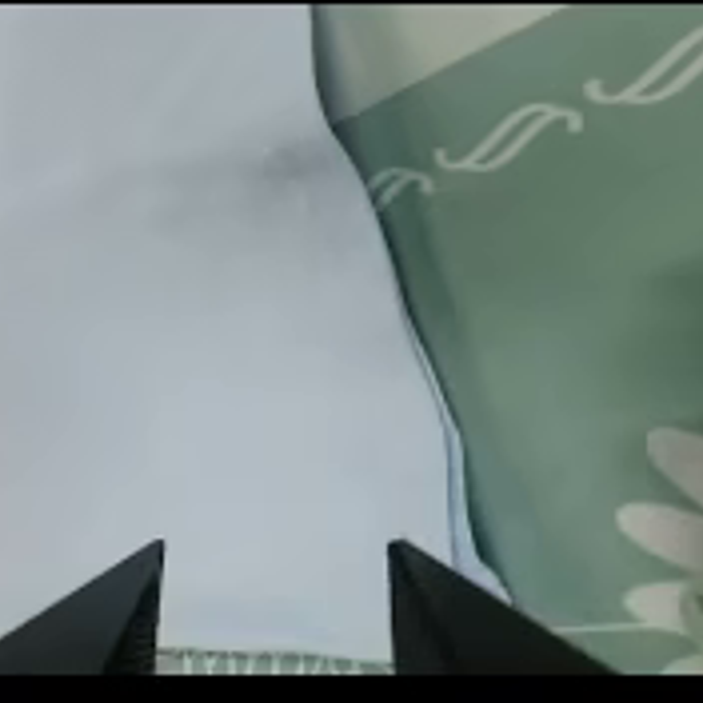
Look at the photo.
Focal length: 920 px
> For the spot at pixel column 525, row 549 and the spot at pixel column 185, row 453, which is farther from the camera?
the spot at pixel column 185, row 453
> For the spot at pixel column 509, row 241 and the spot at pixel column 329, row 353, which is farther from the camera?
the spot at pixel column 329, row 353
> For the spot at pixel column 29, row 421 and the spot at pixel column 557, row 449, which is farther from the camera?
the spot at pixel column 29, row 421
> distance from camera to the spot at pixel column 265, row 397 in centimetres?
26 centimetres
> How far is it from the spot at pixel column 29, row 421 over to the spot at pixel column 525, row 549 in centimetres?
18 centimetres
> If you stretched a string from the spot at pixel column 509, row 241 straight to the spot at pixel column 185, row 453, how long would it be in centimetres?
13 centimetres
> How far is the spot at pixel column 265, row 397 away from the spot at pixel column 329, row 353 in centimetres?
3 centimetres
